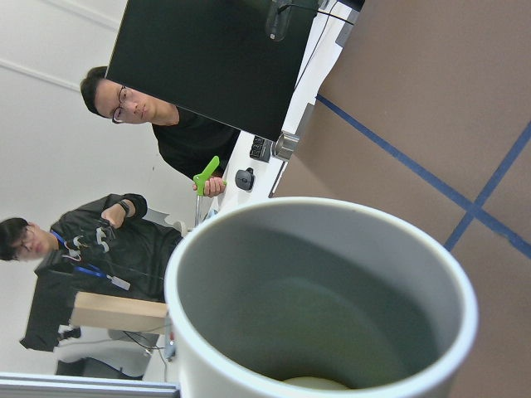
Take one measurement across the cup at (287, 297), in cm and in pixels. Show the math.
Physical span ≈ 8.7 cm
Edges: (166, 297), (474, 297)
Apparent span = 474 - 166 = 308 px
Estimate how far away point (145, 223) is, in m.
1.977
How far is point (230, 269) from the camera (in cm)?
13.9
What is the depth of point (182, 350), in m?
0.094
